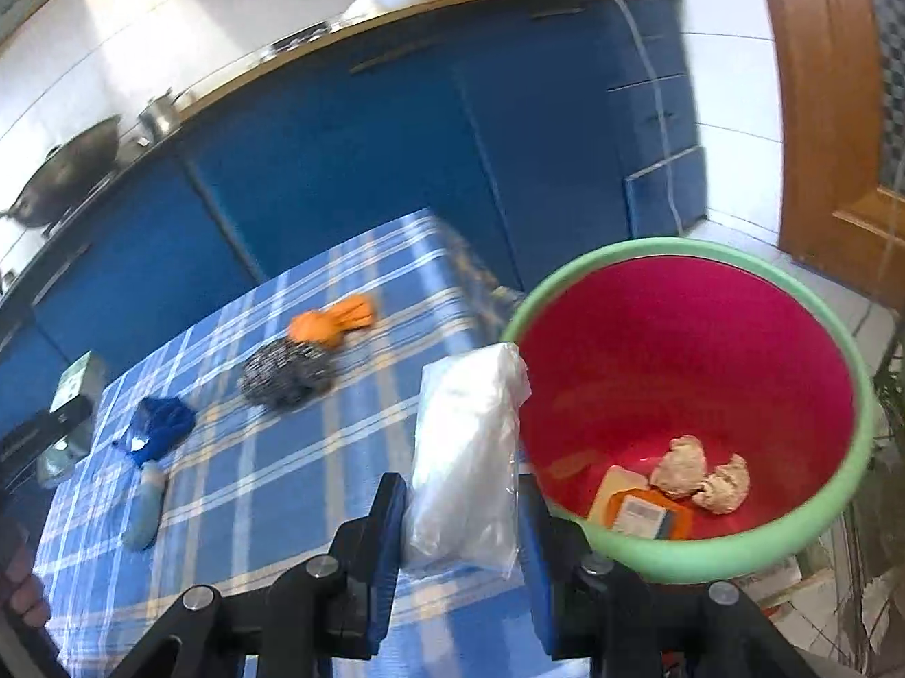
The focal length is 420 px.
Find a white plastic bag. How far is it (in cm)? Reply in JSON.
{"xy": [462, 511], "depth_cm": 9.8}
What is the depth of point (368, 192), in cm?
66.4
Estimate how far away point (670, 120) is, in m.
0.904
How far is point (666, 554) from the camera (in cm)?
14.6
